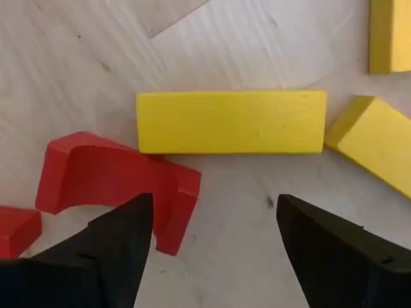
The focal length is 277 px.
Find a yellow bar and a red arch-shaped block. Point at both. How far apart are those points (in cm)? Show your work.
Yellow bar: at (230, 122), depth ≈ 11.0 cm
Red arch-shaped block: at (117, 185), depth ≈ 12.1 cm
Difference in the image plane ≈ 5.4 cm
Depth difference = 12.1 - 11.0 = 1.1 cm
Total distance = sqrt(difference in the image plane^2 + depth difference^2) = sqrt(5.4^2 + 1.1^2) = 5.5 cm
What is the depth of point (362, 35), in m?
0.114
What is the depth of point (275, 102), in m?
0.107
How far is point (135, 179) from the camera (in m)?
0.120
